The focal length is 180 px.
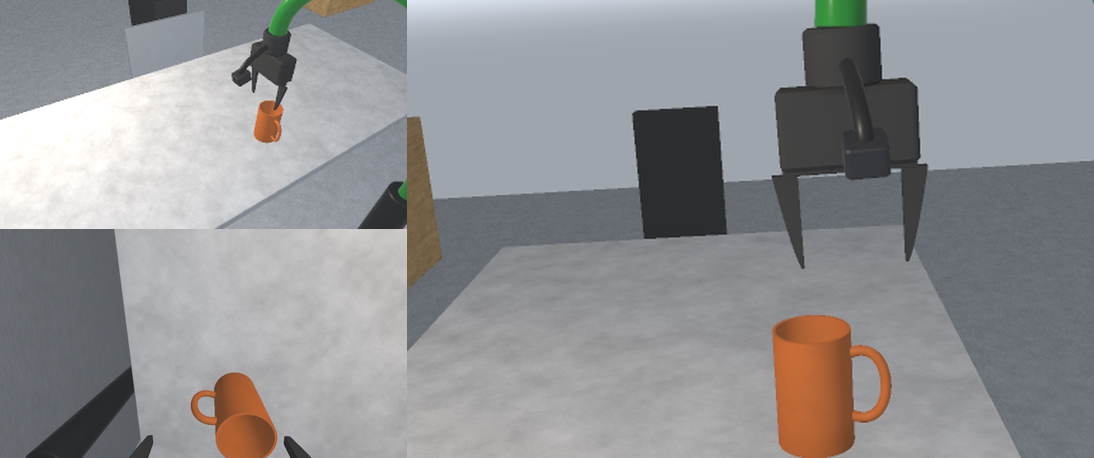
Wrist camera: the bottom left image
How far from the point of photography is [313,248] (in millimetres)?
267

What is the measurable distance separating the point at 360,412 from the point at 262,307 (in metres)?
0.27

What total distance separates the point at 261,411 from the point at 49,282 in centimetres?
68.4

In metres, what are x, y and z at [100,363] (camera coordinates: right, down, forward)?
(-0.453, 0.091, 0.801)

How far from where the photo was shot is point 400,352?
0.985ft

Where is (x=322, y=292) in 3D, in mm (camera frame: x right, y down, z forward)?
(184, -78, 282)

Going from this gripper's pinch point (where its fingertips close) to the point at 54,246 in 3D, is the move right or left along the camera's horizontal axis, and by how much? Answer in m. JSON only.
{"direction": "left", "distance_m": 0.476}

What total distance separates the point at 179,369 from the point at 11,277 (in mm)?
490

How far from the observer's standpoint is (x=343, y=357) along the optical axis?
306 millimetres

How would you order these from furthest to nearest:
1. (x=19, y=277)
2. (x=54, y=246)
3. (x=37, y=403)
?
(x=54, y=246)
(x=37, y=403)
(x=19, y=277)

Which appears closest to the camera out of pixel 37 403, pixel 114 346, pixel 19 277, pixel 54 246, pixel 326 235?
pixel 326 235

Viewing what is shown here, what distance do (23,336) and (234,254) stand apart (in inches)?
22.18

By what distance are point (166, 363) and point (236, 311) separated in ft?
0.49

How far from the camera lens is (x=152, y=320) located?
0.30m

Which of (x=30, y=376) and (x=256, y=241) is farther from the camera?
(x=30, y=376)

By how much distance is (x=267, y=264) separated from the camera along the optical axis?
275 mm

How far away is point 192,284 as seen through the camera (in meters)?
0.29

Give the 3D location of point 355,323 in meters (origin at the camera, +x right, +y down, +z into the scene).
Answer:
(0.244, -0.033, 0.291)

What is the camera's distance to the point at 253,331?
0.30 m

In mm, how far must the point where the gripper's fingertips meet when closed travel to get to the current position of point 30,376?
604

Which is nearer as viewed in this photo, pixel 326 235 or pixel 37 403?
pixel 326 235

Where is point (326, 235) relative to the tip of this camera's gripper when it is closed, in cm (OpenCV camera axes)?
(16.8, -21.8, 14.5)

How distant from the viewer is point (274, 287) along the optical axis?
0.28 meters

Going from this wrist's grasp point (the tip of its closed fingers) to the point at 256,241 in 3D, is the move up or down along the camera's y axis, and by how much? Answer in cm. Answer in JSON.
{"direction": "up", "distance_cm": 21.2}

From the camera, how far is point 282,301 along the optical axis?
0.942 ft

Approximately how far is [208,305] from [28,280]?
1.727 ft

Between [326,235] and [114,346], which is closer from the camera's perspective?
[326,235]
